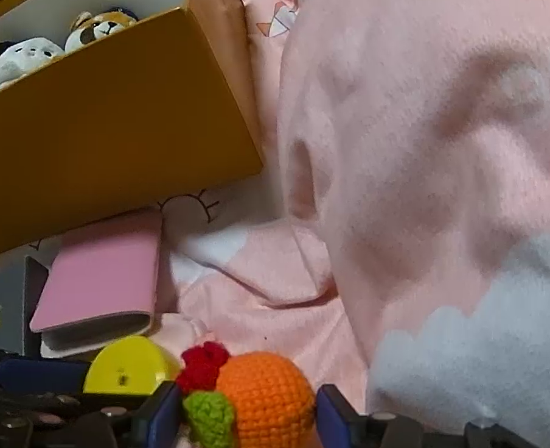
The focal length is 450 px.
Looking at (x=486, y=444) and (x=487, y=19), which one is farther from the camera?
(x=487, y=19)

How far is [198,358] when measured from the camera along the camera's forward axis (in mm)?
146

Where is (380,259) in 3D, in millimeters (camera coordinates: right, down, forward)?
(38, 12, 162)

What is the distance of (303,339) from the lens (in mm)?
221

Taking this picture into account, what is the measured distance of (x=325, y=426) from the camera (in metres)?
0.116

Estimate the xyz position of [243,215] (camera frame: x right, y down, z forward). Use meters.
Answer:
(-0.019, -0.005, 0.278)

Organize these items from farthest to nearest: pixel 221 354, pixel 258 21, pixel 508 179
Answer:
pixel 258 21
pixel 221 354
pixel 508 179

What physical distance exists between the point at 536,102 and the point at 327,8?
13.2cm

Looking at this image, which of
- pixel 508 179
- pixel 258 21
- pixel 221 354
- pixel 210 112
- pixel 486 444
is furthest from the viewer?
pixel 258 21

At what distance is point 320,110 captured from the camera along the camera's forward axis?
0.609 ft

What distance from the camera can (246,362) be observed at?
14.0 cm

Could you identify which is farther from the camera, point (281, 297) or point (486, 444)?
point (281, 297)

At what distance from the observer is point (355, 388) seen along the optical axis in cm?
19.2

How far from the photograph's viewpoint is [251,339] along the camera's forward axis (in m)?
0.227

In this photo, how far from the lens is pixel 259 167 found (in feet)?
0.886

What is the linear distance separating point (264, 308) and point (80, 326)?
101 mm

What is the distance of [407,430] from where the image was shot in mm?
86

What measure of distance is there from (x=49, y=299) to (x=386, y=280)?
0.181 m

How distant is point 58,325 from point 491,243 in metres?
0.201

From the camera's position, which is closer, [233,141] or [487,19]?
[487,19]

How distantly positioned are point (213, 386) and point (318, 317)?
9.4cm

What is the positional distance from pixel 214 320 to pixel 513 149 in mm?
176

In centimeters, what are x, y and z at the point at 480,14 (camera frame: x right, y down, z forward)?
(6.1, -6.3, 11.5)
